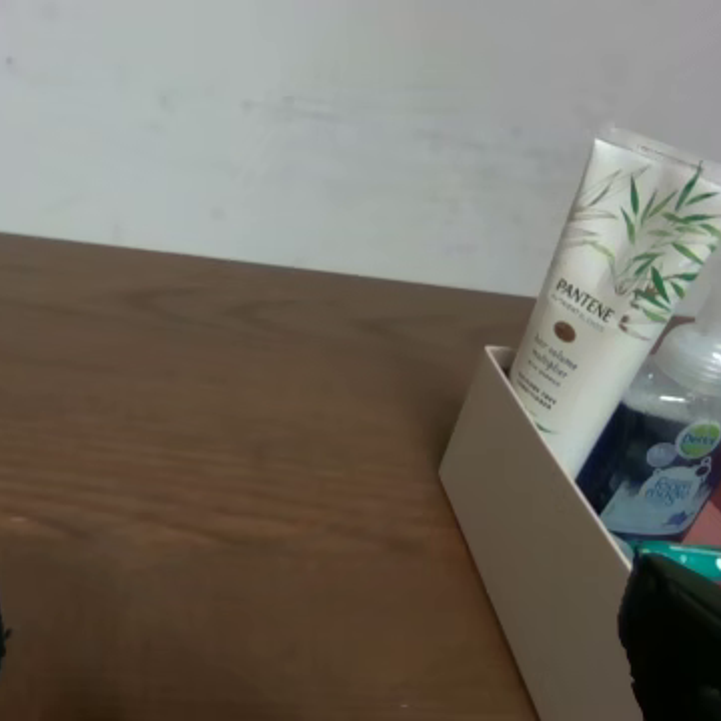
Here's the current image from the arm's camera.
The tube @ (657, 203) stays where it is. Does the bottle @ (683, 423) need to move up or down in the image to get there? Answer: up
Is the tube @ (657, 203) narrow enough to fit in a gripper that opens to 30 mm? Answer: no
